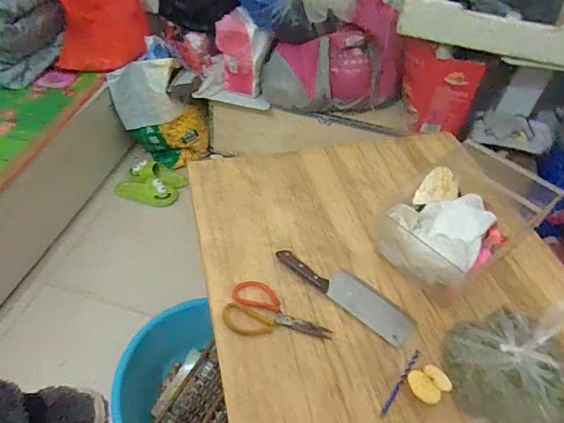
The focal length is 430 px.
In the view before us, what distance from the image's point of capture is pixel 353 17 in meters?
1.44

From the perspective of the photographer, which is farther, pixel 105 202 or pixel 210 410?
pixel 105 202

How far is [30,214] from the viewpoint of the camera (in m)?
1.49

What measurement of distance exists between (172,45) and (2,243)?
92.8cm

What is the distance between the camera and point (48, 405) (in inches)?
15.15

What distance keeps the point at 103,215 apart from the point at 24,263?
327mm

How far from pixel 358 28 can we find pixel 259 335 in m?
1.11

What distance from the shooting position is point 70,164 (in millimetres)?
1548

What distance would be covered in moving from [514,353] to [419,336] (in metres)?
0.15

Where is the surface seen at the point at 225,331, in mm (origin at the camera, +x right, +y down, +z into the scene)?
(-105, 219, 778)

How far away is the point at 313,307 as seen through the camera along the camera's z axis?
2.740ft

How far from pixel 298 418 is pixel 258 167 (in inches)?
24.41

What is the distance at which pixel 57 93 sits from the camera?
145.6 cm

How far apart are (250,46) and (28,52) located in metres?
0.72

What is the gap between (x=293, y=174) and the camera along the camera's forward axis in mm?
1083

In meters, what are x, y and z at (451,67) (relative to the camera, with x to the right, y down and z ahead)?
(0.545, -0.463, 1.441)

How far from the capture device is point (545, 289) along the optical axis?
34.30 inches

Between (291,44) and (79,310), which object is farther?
(291,44)

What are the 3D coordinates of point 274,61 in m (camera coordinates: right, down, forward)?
(-0.031, -0.536, 1.542)

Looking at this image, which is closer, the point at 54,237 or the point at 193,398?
the point at 193,398

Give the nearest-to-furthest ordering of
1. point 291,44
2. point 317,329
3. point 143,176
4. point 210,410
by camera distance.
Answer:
1. point 317,329
2. point 210,410
3. point 291,44
4. point 143,176

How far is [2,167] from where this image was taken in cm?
115.8

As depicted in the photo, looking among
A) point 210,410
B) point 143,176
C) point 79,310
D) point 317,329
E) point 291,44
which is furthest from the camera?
point 143,176
